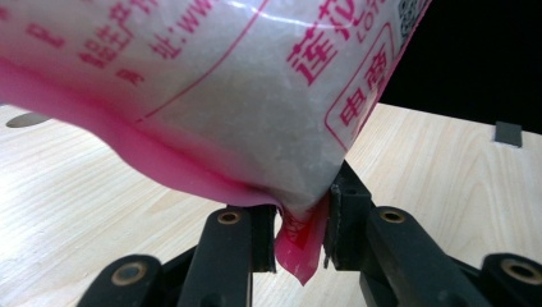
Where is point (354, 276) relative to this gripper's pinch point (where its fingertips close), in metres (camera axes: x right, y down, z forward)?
(0.036, 0.060, 0.038)

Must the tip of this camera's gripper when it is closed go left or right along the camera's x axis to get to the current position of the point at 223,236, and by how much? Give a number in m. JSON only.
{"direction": "left", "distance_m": 0.021}

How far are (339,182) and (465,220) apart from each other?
5.99 inches

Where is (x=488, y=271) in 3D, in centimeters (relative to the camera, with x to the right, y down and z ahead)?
(4.4, 2.4, 5.6)

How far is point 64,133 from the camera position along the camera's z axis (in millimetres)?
296

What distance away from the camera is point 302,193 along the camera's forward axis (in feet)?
0.247

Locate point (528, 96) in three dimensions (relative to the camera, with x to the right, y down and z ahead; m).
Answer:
(0.310, -0.069, 0.333)

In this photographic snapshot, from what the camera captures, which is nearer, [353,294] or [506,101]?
[353,294]

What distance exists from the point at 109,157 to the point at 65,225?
0.082 meters

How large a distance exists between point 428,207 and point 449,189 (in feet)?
0.096

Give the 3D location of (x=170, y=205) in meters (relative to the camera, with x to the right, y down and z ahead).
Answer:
(-0.073, 0.037, 0.201)

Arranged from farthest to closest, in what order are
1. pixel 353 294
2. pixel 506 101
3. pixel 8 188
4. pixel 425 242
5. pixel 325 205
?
pixel 506 101 → pixel 8 188 → pixel 353 294 → pixel 325 205 → pixel 425 242

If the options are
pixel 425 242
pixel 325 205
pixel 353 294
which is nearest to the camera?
pixel 425 242

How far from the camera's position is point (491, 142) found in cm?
25.6

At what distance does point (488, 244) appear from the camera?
16.6 centimetres

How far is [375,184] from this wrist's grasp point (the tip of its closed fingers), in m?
0.124

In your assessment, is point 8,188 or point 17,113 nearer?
point 8,188

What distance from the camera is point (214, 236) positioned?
65 millimetres

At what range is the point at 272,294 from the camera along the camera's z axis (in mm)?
144

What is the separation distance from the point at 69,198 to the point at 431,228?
0.848 feet

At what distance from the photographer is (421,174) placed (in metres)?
0.223

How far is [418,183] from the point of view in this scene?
214 millimetres

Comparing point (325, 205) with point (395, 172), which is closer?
point (325, 205)

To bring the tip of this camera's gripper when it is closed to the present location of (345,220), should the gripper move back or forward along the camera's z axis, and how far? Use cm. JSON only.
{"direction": "back", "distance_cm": 3.7}

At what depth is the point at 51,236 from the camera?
17.9 centimetres

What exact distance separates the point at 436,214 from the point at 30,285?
249 millimetres

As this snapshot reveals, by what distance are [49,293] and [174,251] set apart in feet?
0.214
